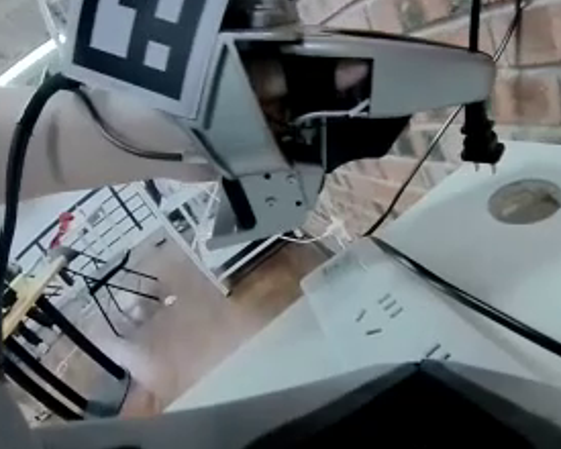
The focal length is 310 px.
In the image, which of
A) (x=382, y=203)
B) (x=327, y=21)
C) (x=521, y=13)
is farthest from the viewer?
(x=382, y=203)

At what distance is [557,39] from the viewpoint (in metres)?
0.141

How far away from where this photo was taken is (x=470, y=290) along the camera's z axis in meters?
0.148

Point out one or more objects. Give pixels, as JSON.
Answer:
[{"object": "white power strip", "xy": [362, 294]}]

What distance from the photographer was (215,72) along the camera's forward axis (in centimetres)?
10.2

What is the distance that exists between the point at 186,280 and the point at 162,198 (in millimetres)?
846

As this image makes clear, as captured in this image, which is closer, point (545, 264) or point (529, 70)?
point (545, 264)

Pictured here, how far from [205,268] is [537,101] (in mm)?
1846

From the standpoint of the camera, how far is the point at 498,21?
0.181m

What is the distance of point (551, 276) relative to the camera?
0.117 metres

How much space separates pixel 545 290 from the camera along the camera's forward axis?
11.5 cm

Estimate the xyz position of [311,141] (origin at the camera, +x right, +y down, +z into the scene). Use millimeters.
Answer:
(13, -40, 151)

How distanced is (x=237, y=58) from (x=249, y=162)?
0.130 ft

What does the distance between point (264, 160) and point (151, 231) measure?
14.833 feet

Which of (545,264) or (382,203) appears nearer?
(545,264)

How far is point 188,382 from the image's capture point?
4.873ft

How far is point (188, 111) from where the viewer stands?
0.358 ft

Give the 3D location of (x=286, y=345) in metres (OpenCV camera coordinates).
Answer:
(0.001, 0.080, 0.208)
